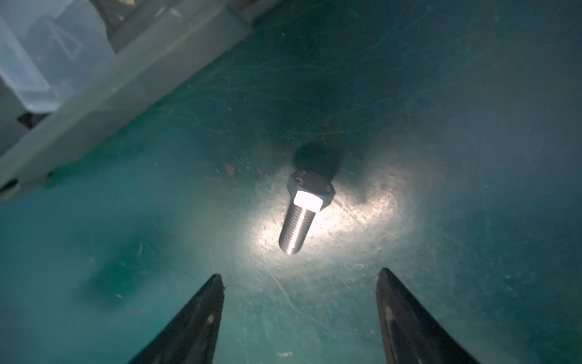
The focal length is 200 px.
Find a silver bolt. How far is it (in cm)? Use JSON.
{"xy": [312, 191], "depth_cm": 10.8}
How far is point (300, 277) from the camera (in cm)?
14.8
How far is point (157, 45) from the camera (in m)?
0.072
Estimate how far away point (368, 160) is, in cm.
11.6
